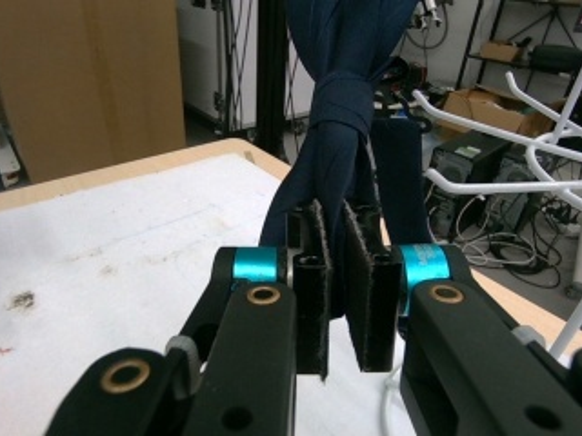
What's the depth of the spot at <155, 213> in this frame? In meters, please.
0.5 metres
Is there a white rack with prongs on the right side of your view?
Yes, there is.
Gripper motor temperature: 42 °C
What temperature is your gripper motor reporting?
42 °C
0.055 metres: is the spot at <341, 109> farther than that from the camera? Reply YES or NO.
YES
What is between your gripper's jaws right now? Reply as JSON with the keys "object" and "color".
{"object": "knotted fabric, like a tie", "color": "dark navy blue"}
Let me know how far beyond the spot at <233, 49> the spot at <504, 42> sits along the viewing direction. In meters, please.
1.0 metres
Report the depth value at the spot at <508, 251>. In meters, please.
1.6 metres
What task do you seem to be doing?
Tying or handling a necktie
